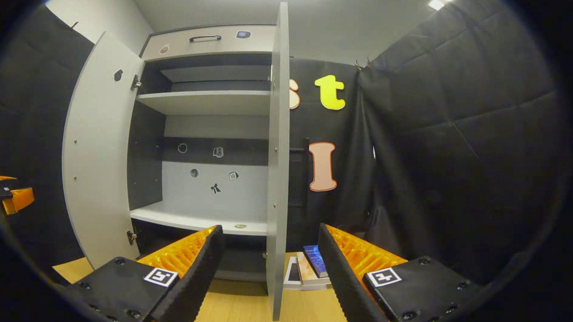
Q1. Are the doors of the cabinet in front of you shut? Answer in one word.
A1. No

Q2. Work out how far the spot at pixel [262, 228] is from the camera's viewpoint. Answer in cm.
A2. 54.8 centimetres

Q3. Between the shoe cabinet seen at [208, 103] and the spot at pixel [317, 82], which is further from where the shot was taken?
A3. the spot at pixel [317, 82]

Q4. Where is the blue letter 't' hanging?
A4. The 't' is yellow, not blue; it's on the dark fabric right of the cabinet.

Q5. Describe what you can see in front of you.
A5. A tall cabinet stands with its doors open, showing mostly empty shelves with a light and dark interior. Dark fabric hangs beside it with large letter shapes on it, and a few flat items rest on the wood-coloured floor. Two gripper fingers with orange inner parts and black-and-white markers reach in from the bottom.

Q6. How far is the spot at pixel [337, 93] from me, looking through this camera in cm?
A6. 116.2 centimetres

